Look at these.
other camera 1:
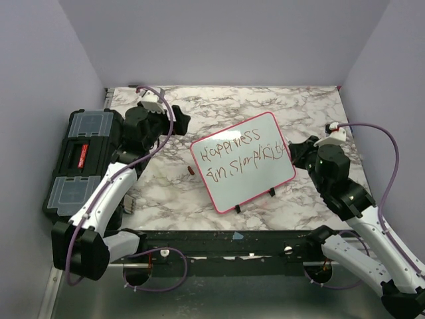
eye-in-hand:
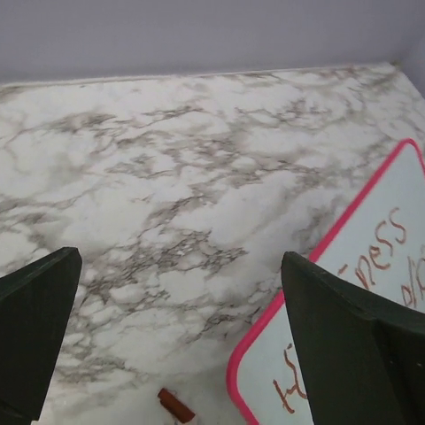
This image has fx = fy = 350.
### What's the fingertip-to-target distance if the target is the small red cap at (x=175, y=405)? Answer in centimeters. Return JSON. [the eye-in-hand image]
{"estimate_cm": 26.9}

